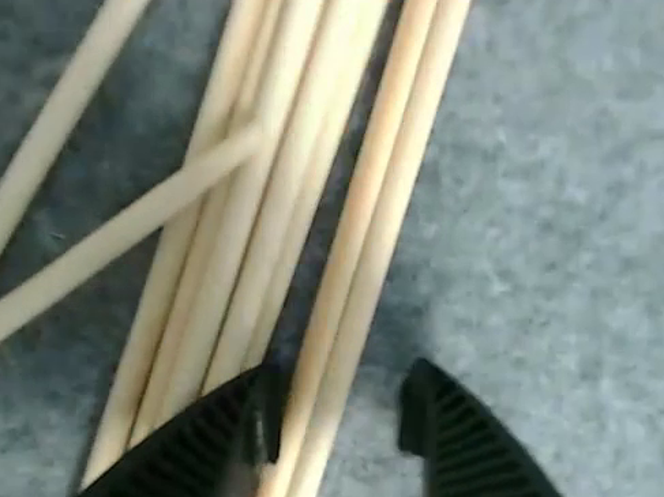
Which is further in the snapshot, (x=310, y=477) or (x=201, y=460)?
(x=310, y=477)

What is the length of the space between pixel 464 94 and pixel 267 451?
77 mm

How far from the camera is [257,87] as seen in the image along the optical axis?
4.42 inches

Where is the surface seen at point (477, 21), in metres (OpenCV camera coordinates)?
(0.027, -0.042, 0.116)

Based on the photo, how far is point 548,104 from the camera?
0.390ft

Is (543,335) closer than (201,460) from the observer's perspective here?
No

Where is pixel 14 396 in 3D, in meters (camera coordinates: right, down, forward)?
(-0.062, 0.029, 0.118)

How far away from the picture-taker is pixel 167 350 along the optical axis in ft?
0.386

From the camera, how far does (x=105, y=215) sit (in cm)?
11.5

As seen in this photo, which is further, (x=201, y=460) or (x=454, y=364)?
(x=454, y=364)

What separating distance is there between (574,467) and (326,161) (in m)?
0.082

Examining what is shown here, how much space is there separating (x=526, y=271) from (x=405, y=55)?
0.158 ft

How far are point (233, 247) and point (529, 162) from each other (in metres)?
0.059

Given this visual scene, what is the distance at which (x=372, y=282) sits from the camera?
118 mm

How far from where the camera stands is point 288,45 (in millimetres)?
111

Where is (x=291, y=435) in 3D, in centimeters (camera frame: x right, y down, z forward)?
(-0.8, 3.7, 12.2)

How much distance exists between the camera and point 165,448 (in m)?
0.096

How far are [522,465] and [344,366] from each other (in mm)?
39

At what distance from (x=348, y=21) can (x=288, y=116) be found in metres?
0.020

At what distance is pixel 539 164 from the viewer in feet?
0.395

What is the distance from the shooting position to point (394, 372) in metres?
0.124
